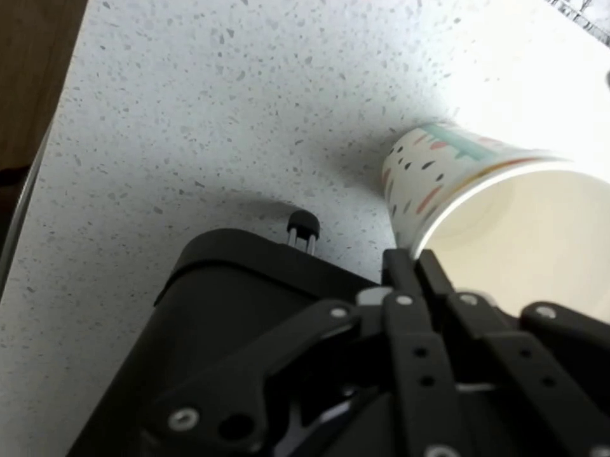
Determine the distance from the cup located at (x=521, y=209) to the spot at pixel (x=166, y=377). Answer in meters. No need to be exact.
Estimated: 0.16 meters.
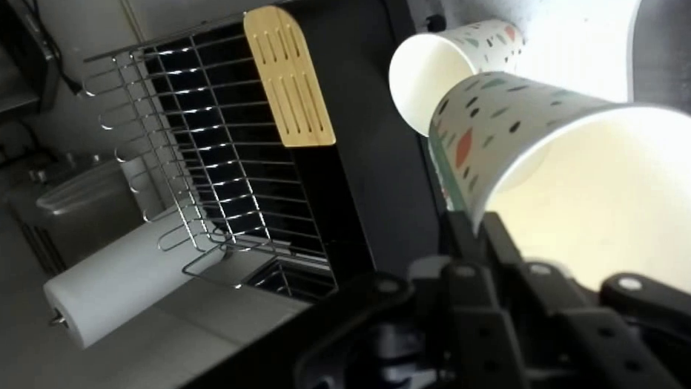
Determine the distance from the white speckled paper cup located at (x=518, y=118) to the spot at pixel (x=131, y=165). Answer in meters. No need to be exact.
Estimated: 1.14 meters.
